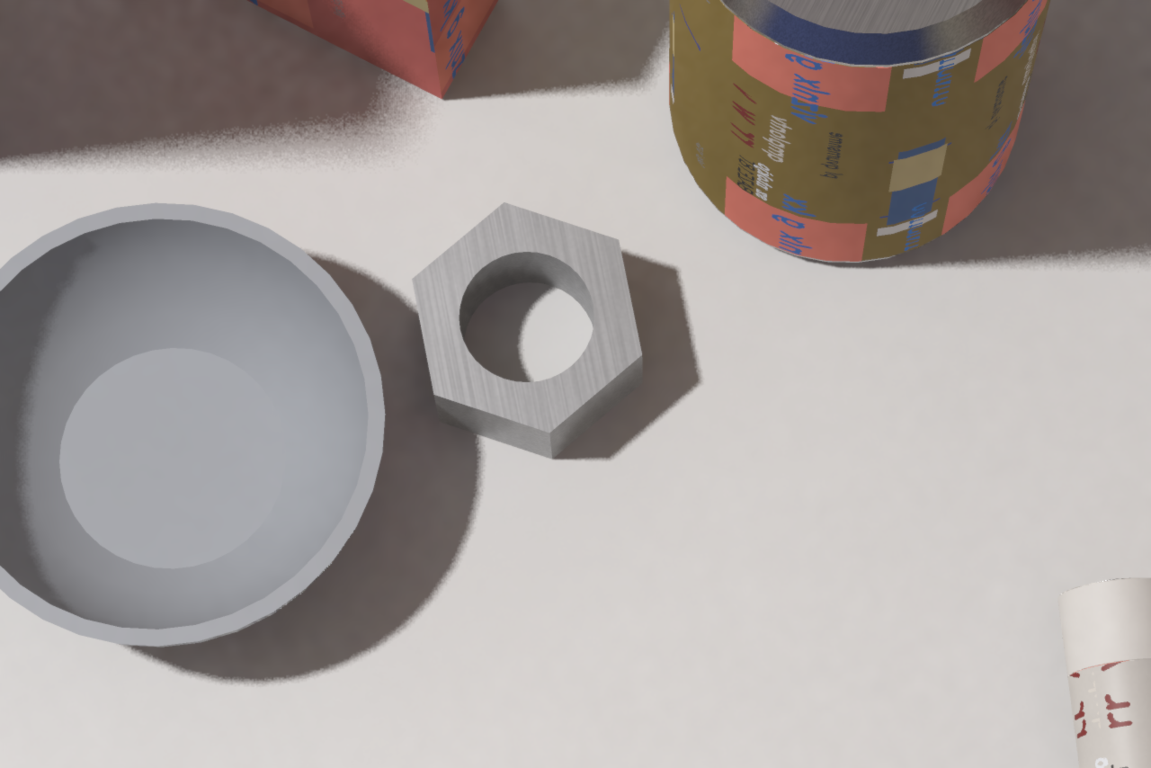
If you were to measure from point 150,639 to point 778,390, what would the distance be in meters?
0.128

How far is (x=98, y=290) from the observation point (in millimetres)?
820

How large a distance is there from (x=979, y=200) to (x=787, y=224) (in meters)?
0.040

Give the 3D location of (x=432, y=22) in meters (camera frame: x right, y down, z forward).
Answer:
(-0.026, -0.065, 0.803)

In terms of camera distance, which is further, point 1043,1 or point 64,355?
point 64,355

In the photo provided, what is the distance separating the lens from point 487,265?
81.5cm

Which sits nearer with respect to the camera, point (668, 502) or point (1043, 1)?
point (1043, 1)

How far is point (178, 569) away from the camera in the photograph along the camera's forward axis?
81.7 cm

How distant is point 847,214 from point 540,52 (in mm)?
79

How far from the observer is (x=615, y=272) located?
0.813 metres

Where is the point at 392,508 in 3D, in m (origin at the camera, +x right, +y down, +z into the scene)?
(-0.034, 0.023, 0.824)

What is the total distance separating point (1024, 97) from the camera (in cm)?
80.4

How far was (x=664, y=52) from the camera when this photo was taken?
84.5 cm

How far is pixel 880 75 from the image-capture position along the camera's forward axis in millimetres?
725

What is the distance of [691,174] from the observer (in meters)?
0.833

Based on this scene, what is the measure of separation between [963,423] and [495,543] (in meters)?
0.089
